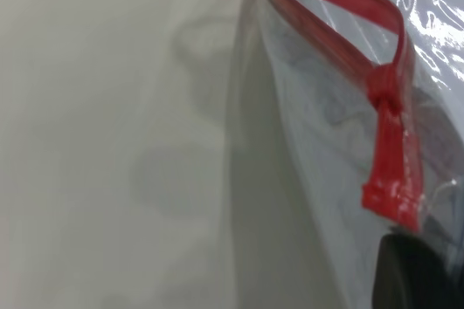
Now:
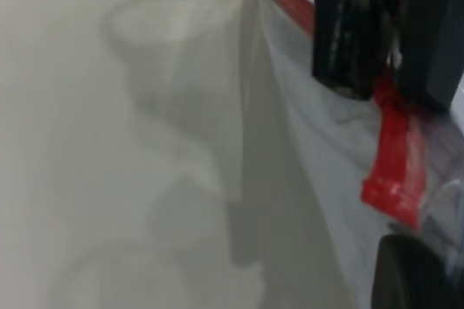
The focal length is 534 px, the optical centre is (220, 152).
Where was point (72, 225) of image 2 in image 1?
[110, 211]
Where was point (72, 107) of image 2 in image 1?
[118, 109]
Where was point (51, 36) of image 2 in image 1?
[105, 46]
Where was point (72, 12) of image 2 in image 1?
[124, 27]
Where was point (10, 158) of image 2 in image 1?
[59, 146]
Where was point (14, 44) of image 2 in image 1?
[70, 49]
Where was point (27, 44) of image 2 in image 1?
[82, 51]
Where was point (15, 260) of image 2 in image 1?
[55, 236]
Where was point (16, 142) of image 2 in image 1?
[65, 133]
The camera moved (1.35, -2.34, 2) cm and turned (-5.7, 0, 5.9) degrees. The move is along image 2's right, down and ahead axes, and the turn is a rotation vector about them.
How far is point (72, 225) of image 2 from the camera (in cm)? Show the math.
In image 1: (110, 211)
Lens distortion: small
With the camera's turn undone = (110, 211) rotated by (5.7, 0, -5.9) degrees = (115, 169)
Shift in y = 169 - 225 = -56 px
Pixels from centre = 169 - 152 = 17 px
Depth = (focal length × move down - pixels from centre × move ahead) / shift = (534 × (-2.34) - 17 × 2) / (-56) = (-1249.56 - 34) / (-56) = -1283.56 / (-56) = 22.9 cm
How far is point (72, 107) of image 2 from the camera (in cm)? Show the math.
In image 1: (118, 109)
Lens distortion: small
With the camera's turn undone = (118, 109) rotated by (5.7, 0, -5.9) degrees = (110, 66)
Shift in y = 66 - 107 = -41 px
Pixels from centre = 66 - 152 = -86 px
Depth = (focal length × move down - pixels from centre × move ahead) / shift = (534 × (-2.34) - (-86) × 2) / (-41) = (-1249.56 - (-172)) / (-41) = -1077.56 / (-41) = 26.3 cm
